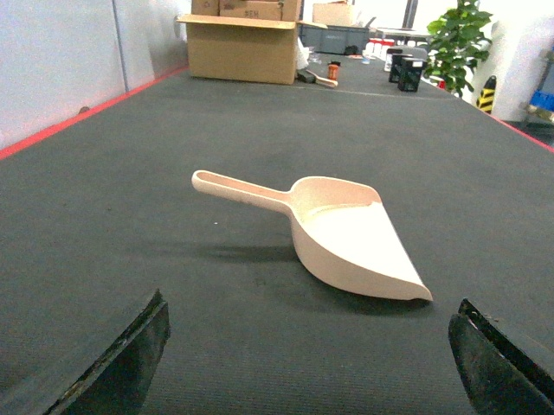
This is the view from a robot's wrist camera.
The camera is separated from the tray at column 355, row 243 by 0.495 metres.
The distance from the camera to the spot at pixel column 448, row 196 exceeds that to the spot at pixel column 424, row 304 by 0.261 metres.
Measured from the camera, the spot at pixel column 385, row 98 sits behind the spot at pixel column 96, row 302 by 1.078 metres.
